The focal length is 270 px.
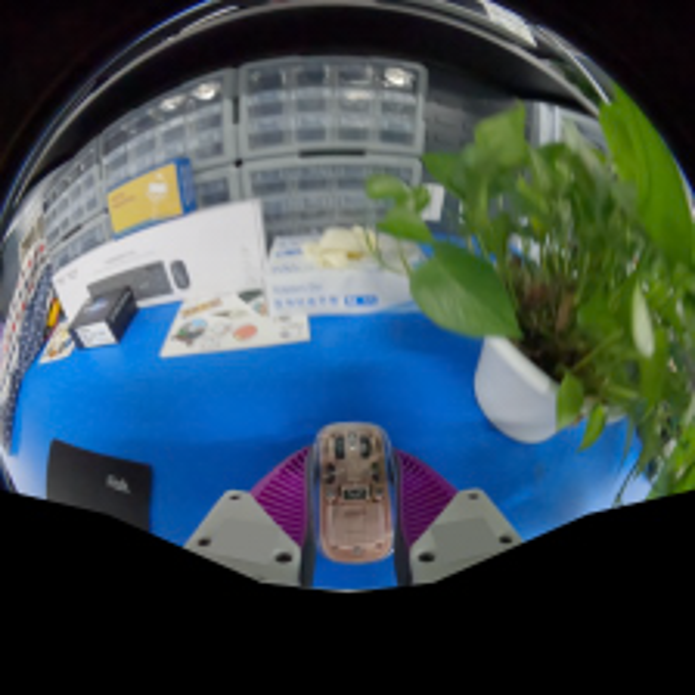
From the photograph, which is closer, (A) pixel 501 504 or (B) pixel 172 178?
(A) pixel 501 504

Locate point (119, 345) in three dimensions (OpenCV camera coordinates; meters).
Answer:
(-0.371, -0.001, 0.319)

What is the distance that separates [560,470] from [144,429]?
1.475 feet

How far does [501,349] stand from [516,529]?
16.5 cm

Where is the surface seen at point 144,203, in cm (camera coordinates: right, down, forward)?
(-30.0, -21.1, 26.5)

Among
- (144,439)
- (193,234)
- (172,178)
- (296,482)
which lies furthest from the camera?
(193,234)

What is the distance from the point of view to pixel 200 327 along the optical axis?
344 millimetres

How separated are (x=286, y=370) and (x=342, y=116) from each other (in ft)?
1.213

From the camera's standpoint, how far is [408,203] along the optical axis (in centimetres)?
19.2

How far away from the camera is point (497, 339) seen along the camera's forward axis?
165 millimetres

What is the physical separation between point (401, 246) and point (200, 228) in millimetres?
295

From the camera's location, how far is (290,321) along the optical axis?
352mm

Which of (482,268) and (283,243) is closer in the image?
(482,268)

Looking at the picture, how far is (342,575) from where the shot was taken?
14.6cm

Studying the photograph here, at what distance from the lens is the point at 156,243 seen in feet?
1.035

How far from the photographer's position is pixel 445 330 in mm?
344

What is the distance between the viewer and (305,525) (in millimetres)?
83

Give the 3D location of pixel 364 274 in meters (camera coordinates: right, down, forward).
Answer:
(0.020, -0.088, 0.325)

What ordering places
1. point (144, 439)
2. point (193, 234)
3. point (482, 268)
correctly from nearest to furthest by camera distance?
point (482, 268)
point (144, 439)
point (193, 234)

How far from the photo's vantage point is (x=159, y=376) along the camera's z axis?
0.280 metres

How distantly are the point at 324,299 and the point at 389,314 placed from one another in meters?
0.091

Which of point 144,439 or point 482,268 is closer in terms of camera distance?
point 482,268

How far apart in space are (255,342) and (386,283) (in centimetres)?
17.9
